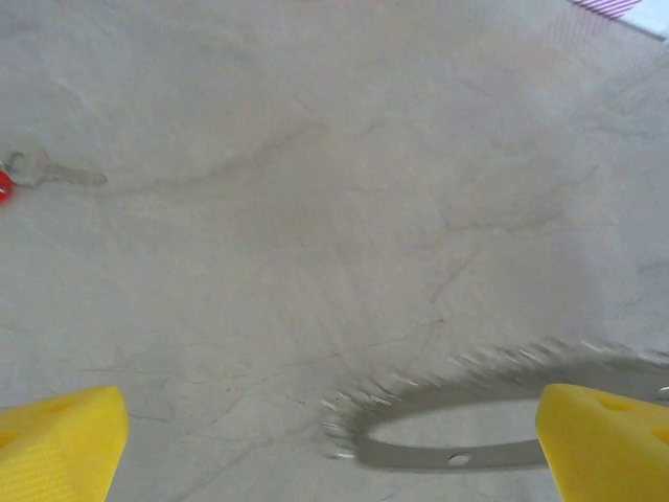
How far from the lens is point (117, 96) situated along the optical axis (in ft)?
0.900

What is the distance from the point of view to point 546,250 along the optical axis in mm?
395

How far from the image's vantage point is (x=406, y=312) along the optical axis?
31.6 cm

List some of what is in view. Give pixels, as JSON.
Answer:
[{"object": "keyring", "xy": [33, 168]}]

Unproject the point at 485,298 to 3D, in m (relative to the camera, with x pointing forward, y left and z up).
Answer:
(0.350, -0.134, -0.040)

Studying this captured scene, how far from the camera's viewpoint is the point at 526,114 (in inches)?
17.32

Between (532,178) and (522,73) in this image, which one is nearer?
(532,178)

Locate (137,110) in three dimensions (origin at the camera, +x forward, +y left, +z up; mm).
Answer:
(277, 130, 97)

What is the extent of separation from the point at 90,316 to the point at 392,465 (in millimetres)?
216

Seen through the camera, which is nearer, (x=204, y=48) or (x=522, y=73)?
(x=204, y=48)

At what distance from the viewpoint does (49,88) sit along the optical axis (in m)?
0.259

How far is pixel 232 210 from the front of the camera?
284mm

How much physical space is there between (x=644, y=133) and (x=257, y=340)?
56.3 cm

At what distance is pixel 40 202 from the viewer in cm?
24.0

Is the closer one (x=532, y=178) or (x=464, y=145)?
(x=464, y=145)

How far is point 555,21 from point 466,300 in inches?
16.17

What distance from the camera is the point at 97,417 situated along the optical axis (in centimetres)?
8.4

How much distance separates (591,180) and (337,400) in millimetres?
382
